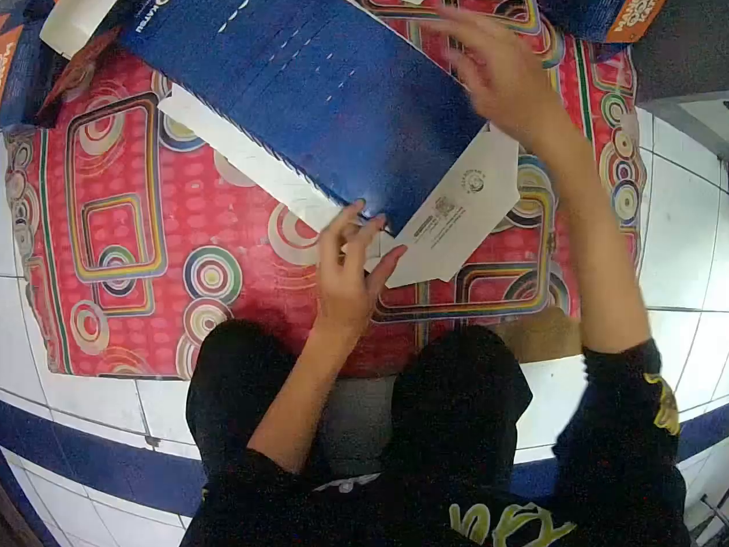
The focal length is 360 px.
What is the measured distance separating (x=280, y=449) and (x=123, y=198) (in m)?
0.410

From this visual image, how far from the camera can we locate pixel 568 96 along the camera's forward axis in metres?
0.440

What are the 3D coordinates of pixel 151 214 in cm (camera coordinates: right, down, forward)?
(-30.2, -8.8, 43.7)

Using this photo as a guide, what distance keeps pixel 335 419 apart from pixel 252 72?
1.481ft

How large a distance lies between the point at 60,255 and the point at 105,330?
0.156 metres

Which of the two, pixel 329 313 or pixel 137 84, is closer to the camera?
pixel 329 313

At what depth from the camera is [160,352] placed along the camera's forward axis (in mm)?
476

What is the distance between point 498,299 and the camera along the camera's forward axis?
0.500 metres

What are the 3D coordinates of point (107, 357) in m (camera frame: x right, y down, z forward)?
(-0.426, 0.133, 0.464)

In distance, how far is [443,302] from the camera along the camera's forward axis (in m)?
0.498

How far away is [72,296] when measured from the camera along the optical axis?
44.6 centimetres

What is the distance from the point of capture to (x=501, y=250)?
0.489m

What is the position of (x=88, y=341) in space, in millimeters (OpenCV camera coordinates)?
(-466, 107, 457)

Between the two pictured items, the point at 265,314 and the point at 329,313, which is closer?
the point at 329,313

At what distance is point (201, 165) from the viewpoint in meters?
0.432

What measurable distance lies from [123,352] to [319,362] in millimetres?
367

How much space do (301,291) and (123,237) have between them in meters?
0.287

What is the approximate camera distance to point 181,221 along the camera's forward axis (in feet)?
1.467

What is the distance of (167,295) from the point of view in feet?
1.535

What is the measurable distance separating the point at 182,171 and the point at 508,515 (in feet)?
1.733
